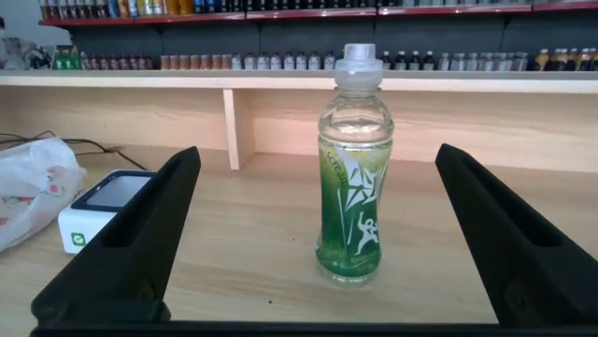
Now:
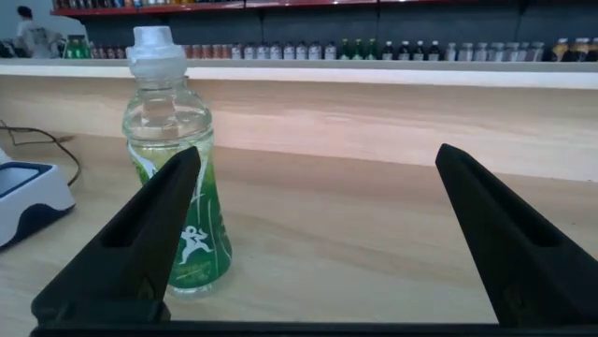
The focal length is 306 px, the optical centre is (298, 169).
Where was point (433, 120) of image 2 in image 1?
[489, 123]
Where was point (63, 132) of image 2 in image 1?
[108, 144]
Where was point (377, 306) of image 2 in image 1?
hidden
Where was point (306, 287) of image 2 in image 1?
[438, 271]
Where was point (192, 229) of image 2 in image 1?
[370, 222]
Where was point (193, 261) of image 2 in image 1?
[365, 252]
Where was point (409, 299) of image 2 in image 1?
hidden
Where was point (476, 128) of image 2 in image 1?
[526, 130]
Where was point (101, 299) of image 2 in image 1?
on the gripper
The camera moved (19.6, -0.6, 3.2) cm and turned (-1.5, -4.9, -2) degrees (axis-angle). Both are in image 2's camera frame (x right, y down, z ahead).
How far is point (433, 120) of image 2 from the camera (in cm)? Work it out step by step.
Match in image 1: (489, 123)
Lens distortion: small
Without the rotation = (489, 123) rotated by (1.5, 4.9, 2) degrees = (530, 119)
Parallax in x = 530 - 433 = 97 px
Pixels from centre = 530 - 298 = 232 px
Depth = (focal length * move right - pixels from centre * move ahead) / parallax = (306 * 19.6 - 232 * 3.2) / 97 = (5997.6 - 742.4) / 97 = 5255.2 / 97 = 54.2 cm
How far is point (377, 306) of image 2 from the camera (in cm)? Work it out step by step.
Match in image 1: hidden, so can't triangulate
Depth: about 31.4 cm
